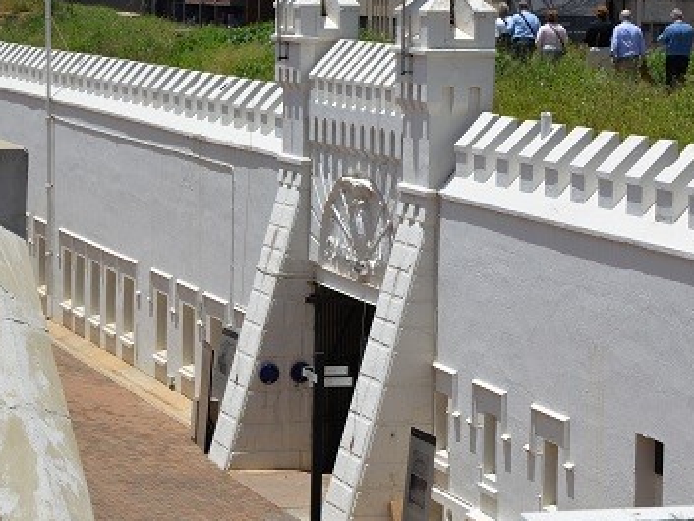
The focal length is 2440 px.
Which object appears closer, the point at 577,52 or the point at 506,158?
the point at 506,158

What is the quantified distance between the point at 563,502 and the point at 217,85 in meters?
13.3

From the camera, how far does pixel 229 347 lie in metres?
32.3

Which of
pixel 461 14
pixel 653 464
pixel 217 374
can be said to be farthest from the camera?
pixel 217 374

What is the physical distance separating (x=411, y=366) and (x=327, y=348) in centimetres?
450

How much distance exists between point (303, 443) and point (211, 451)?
4.02 ft

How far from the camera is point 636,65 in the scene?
97.2 ft

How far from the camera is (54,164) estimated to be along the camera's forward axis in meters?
43.8

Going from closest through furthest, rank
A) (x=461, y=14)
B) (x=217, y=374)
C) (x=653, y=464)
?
(x=653, y=464)
(x=461, y=14)
(x=217, y=374)

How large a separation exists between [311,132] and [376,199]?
7.95 feet

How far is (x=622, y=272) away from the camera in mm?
22401

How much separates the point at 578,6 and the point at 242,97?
43207 mm

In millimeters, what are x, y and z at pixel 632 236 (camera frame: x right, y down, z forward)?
(2591, -214, 22082)

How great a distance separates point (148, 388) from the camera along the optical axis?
120ft

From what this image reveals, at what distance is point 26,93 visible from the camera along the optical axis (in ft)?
148

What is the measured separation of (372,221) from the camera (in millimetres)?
28658

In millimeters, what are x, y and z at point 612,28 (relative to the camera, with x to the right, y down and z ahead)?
(3576, -3127, 32706)

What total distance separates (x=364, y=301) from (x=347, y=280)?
1.24ft

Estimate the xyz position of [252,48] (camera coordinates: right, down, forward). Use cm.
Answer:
(-162, -365, 4191)

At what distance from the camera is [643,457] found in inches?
874

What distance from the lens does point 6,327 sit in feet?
52.3

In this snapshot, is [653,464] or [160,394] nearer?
[653,464]
